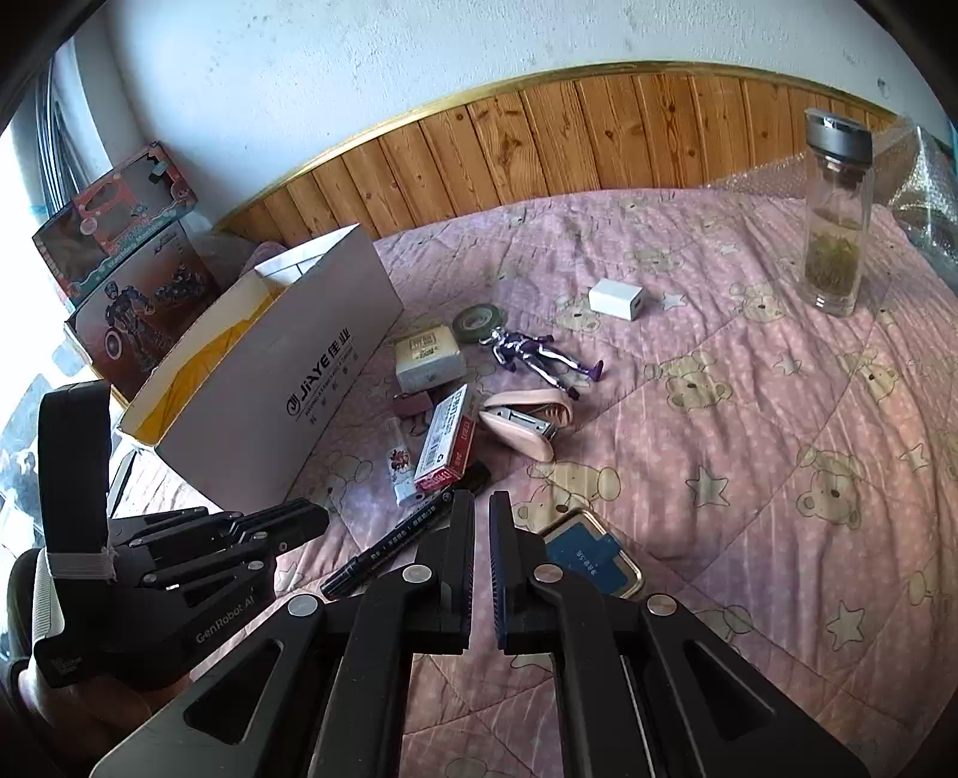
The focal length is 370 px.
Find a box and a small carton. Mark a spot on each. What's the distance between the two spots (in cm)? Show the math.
Box: at (240, 401), depth ≈ 23.4 cm
Small carton: at (443, 460), depth ≈ 21.4 cm
Offset in the image plane ≈ 16.1 cm
Depth offset = 23.4 − 21.4 = 2.0 cm
Straight-line distance = √(offset in the image plane² + depth offset²) = √(16.1² + 2.0²) = 16.2 cm
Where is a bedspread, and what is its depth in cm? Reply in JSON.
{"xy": [766, 449], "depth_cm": 17.3}
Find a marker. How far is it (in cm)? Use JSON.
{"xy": [477, 476], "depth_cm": 22.7}
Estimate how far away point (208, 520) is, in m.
0.149
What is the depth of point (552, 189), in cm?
54.4
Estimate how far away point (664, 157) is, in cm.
43.6
